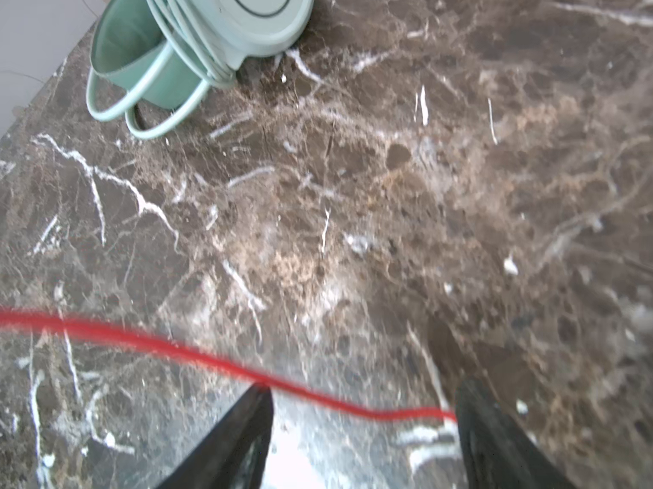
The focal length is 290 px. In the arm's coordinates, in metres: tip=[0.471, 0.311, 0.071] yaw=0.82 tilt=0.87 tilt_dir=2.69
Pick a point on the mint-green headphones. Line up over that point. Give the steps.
Mint-green headphones: at (240, 13)
Spot straight below the gripper: (396, 375)
Error right in the image ≈ -0.086 m
Error up in the image ≈ 0.207 m
Image right, in the arm's axes = (cos(yaw), sin(yaw)) = (cos(0.82), sin(0.82)) = (0.682, 0.731)
Image up, in the arm's axes = (-sin(yaw), cos(yaw)) = (-0.731, 0.682)
Move = error right × image right + error up × image up = -0.086 × (0.682, 0.731) + 0.207 × (-0.731, 0.682) = (-0.210, 0.078) m
Goal = tip + move = (0.471, 0.311) + (-0.210, 0.078) = (0.261, 0.389) m
Length of the move = √((-0.210)² + 0.078²) = 0.224 m
Lined up before the move (within 0.02 m)? 0.224 ≥ 0.02, so no
